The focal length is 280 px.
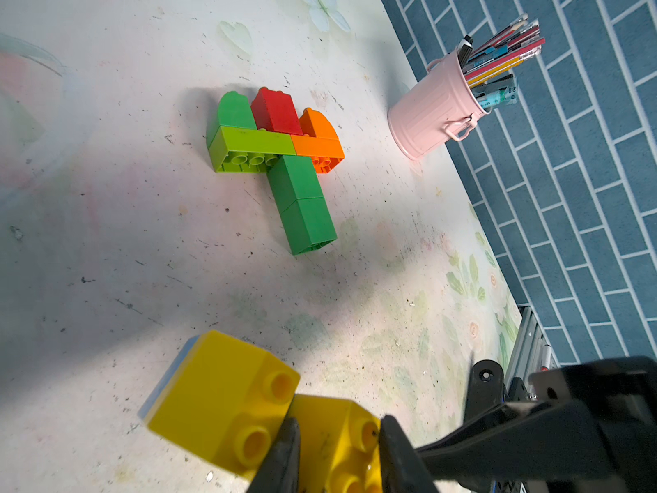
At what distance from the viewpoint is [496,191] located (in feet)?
1.951

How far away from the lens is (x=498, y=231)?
61.8 cm

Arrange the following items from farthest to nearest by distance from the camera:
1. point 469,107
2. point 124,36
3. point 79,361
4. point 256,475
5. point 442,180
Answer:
1. point 442,180
2. point 469,107
3. point 124,36
4. point 79,361
5. point 256,475

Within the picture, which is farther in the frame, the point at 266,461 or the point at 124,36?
the point at 124,36

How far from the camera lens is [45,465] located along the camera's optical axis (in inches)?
5.38

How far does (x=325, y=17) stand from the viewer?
0.416 metres

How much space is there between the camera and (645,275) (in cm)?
48.0

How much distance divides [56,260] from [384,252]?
292 millimetres

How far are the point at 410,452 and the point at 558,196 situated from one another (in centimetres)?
64.2

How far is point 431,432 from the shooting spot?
0.307 m

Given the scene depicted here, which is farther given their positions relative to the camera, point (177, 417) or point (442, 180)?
point (442, 180)

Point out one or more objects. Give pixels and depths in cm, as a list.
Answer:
- yellow brick (338, 442): 7.7 cm

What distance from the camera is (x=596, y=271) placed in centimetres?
52.4

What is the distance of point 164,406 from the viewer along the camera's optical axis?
0.255 feet

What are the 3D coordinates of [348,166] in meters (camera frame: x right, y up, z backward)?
(0.025, 0.092, -0.352)

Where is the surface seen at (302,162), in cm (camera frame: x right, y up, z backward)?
(-2.3, 7.1, -26.0)

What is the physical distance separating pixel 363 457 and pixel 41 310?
18.4cm

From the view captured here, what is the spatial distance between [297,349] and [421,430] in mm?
185
